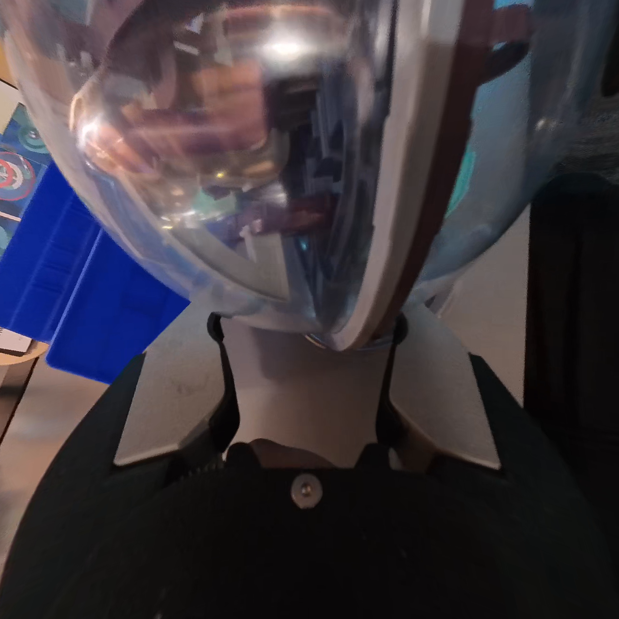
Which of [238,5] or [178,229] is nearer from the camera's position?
[238,5]

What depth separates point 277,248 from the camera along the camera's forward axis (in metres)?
0.064

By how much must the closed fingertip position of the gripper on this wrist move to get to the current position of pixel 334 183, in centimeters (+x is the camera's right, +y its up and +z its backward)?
(0.6, 1.3, 9.4)

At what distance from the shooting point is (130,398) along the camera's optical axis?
7.2 centimetres

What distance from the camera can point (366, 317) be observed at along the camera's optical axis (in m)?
0.066

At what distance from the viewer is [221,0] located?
0.102 ft

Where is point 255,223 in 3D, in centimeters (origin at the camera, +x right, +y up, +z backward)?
(-1.3, 2.0, -6.0)

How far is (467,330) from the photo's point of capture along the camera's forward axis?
0.136 meters

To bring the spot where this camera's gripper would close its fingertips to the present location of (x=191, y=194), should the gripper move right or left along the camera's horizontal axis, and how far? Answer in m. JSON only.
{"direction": "left", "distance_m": 0.024}

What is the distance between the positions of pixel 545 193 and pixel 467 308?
0.237 m

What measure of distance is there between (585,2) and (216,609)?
10.2cm

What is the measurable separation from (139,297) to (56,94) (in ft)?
0.502

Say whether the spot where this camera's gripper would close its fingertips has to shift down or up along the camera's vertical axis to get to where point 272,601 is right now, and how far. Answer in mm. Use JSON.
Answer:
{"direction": "down", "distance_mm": 58}

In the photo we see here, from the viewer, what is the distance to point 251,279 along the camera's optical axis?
6.7cm

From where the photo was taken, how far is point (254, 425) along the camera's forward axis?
7.16 inches

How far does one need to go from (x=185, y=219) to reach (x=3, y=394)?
2.056ft

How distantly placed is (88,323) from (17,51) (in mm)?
143

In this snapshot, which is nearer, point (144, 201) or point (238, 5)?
point (238, 5)

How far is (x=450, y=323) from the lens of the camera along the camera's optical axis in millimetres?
141

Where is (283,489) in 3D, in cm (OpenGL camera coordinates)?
(-0.5, -3.5, -5.0)

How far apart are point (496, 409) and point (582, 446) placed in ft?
0.782

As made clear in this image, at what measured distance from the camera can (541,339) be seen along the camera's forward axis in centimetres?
24.7

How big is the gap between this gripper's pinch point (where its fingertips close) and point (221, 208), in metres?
0.098

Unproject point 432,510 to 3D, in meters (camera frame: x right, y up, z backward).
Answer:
(0.022, -0.037, -0.047)

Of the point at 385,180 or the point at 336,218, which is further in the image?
the point at 336,218
